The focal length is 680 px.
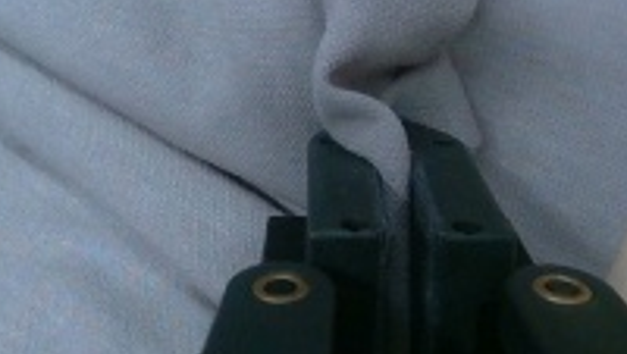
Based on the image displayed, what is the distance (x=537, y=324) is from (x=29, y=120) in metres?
0.094

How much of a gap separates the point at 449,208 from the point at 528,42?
0.042 metres

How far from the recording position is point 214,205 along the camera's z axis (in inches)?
4.15

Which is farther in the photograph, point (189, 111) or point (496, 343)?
point (189, 111)

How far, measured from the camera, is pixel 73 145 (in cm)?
11.6

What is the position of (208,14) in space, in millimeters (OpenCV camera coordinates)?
(-18, -28, 117)

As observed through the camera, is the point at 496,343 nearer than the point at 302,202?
Yes

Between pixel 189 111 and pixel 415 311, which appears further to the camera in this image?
pixel 189 111

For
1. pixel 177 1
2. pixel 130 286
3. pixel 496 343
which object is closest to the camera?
pixel 496 343

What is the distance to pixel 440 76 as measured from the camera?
0.108 meters

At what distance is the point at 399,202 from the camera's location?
9.2 cm

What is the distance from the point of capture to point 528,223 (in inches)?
3.72

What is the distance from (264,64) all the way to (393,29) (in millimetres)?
21

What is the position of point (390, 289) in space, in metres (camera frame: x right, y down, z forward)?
(0.010, 0.014, 0.087)

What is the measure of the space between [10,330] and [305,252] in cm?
5.0

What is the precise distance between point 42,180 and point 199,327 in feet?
0.143

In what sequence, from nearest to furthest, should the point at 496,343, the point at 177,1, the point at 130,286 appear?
the point at 496,343
the point at 130,286
the point at 177,1

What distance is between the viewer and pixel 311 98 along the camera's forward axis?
0.345 feet

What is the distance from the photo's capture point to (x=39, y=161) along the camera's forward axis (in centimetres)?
12.0

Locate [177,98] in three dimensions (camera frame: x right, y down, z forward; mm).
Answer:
(-22, -13, 111)

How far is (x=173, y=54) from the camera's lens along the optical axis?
0.376 feet

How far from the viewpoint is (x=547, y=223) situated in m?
0.094
